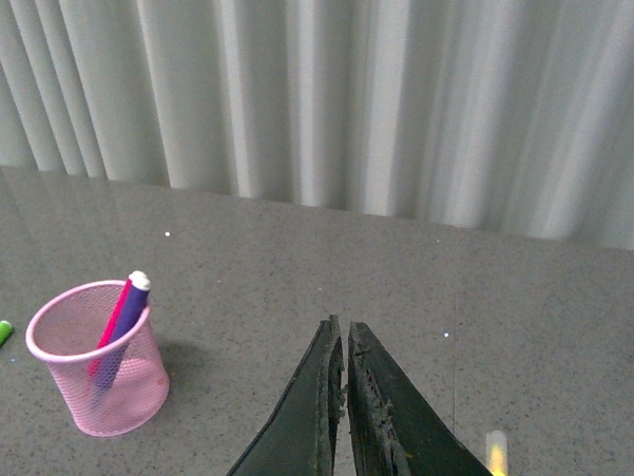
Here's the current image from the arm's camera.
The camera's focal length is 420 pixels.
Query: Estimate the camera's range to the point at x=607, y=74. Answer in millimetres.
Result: It's roughly 505 millimetres from the lens.
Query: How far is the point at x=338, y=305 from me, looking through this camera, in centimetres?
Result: Depth: 47.7 centimetres.
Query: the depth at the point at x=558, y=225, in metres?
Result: Close to 0.605 metres.
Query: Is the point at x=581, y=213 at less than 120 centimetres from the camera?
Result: Yes
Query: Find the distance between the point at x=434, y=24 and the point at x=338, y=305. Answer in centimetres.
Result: roughly 37.8 centimetres
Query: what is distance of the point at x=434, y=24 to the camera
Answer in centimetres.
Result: It's 54.0 centimetres away.
